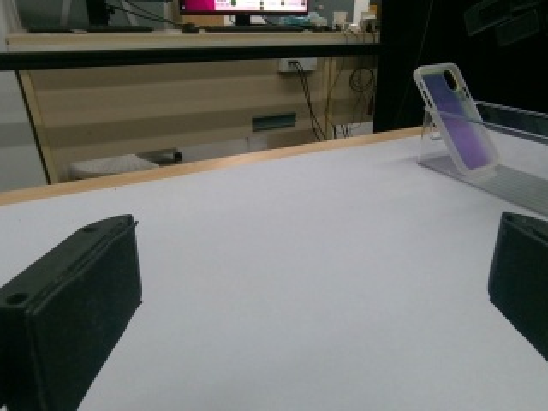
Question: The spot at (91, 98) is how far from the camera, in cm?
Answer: Approximately 129.0 centimeters.

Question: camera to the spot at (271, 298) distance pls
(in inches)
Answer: About 9.8 inches from the camera.

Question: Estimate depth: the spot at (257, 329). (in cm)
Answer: Close to 22.3 centimeters.

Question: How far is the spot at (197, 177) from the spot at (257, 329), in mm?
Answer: Looks like 257 millimeters.

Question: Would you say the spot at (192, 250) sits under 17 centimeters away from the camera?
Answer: nope

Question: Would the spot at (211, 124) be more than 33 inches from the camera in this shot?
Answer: yep

